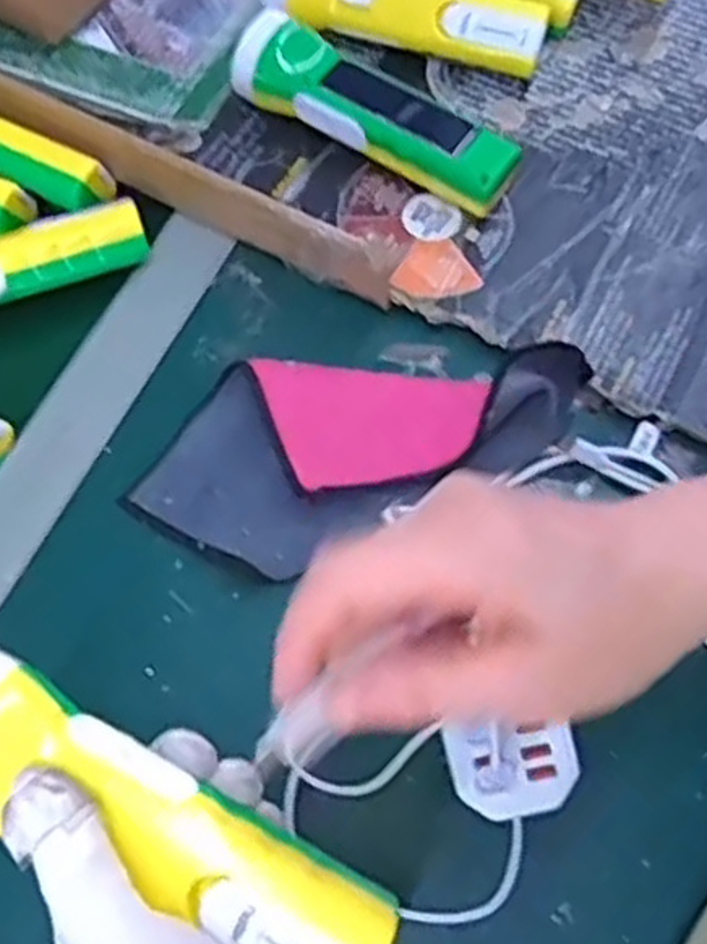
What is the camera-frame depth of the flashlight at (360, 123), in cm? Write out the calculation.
Opposite edges: (238, 40), (504, 190)
Actual span parallel to the image plane ≈ 17.2 cm
Apparent span = √((504 − 238)² + (190 − 40)²) = 305 px
Focal length ≈ 1000 px
Depth = focal length × actual span ÷ apparent span = 1000 × 17.2 ÷ 305 = 56.4 cm
